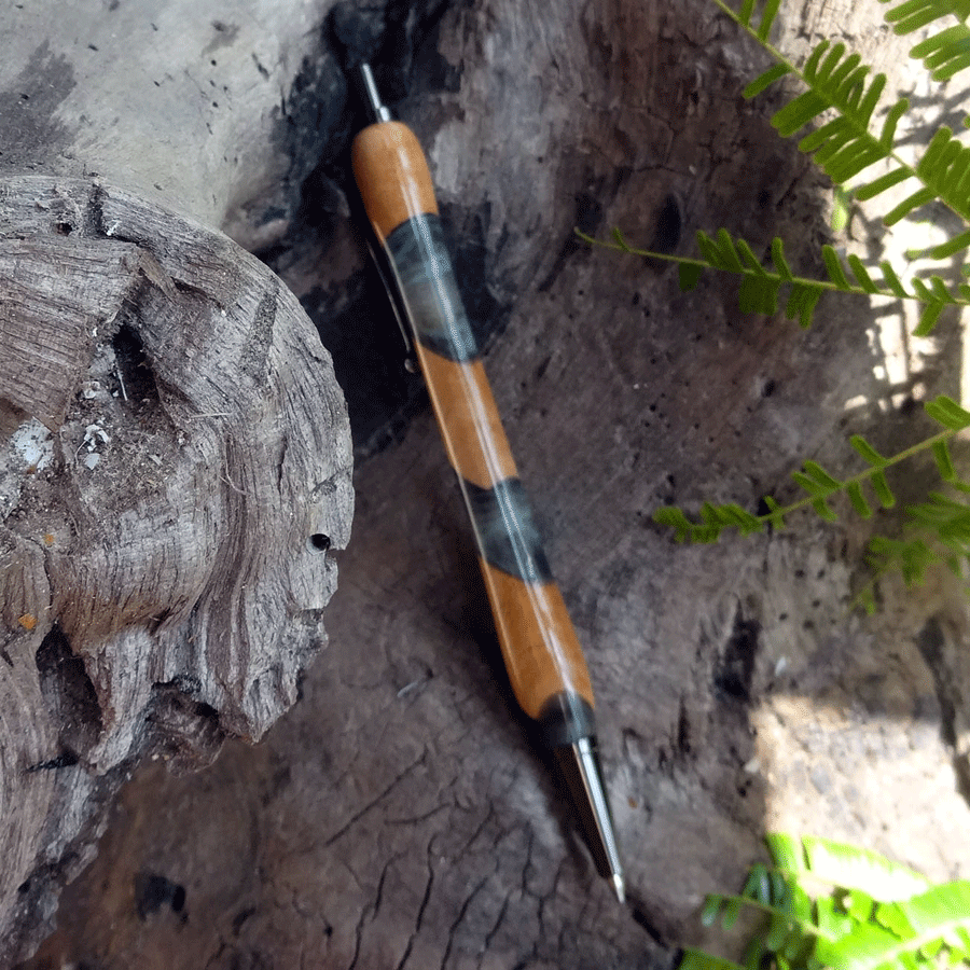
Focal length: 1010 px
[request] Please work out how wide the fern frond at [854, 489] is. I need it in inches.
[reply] 0.8 inches
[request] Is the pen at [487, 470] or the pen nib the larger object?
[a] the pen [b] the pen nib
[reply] a
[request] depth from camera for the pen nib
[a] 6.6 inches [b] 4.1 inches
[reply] a
